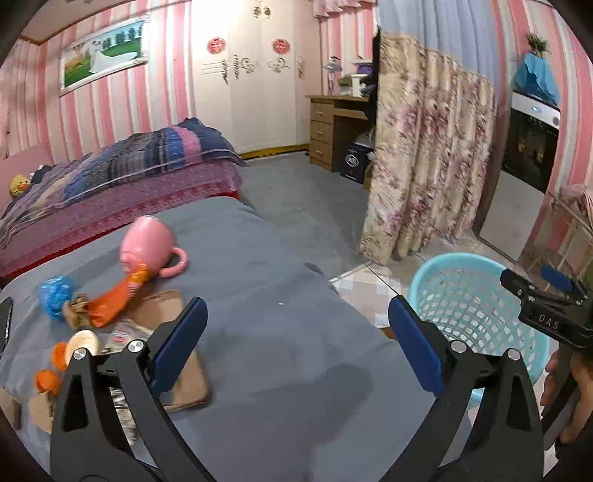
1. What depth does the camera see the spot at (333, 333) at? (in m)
around 0.219 metres
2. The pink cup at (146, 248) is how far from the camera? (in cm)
around 25.6 centimetres
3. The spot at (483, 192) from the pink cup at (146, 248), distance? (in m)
around 1.807 metres
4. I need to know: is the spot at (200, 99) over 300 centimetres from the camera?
no
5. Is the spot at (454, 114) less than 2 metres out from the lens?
yes
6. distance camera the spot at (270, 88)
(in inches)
around 86.8 inches
